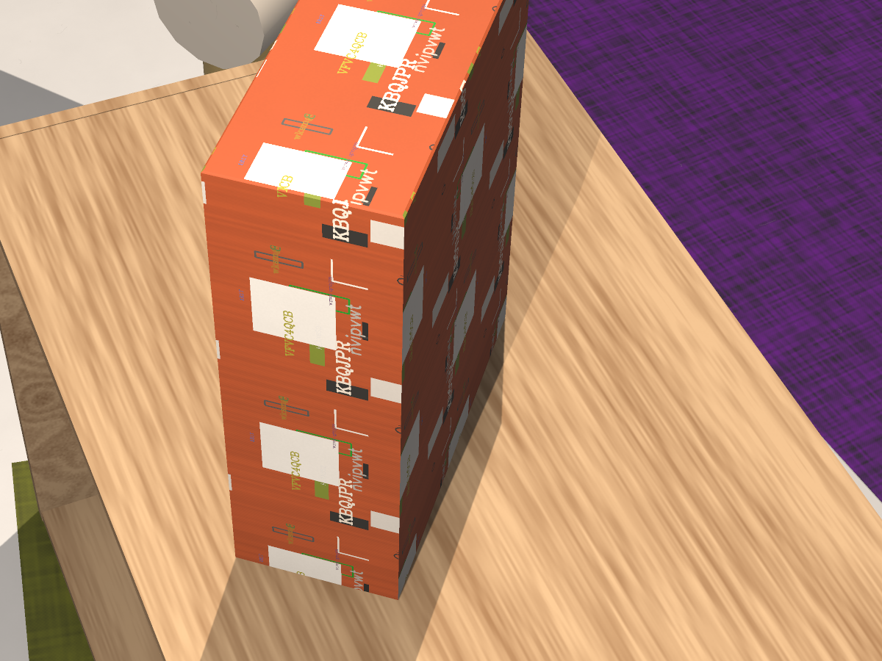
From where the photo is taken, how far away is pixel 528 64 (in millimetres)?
953

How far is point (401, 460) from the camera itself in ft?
2.210

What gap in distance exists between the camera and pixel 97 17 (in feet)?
4.701

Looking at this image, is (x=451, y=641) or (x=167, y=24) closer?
(x=451, y=641)

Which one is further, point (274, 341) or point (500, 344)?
point (500, 344)

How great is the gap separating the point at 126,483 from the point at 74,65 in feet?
2.260

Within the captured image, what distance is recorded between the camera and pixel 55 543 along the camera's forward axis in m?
1.096

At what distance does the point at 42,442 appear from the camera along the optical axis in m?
1.069

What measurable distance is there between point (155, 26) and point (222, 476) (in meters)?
0.724

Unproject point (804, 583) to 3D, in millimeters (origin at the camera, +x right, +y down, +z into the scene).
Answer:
(142, 99, 746)

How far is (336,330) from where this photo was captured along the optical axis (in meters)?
0.631

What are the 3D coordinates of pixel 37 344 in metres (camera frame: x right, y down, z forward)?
(-0.214, 0.008, 1.013)

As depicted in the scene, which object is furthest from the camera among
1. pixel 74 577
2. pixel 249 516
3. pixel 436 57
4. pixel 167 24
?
pixel 167 24

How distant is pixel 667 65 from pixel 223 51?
1.295 meters

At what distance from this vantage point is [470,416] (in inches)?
31.43

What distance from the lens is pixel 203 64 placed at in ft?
4.175

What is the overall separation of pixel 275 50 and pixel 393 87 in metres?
0.043

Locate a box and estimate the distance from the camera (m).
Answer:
[361,272], 0.607 m
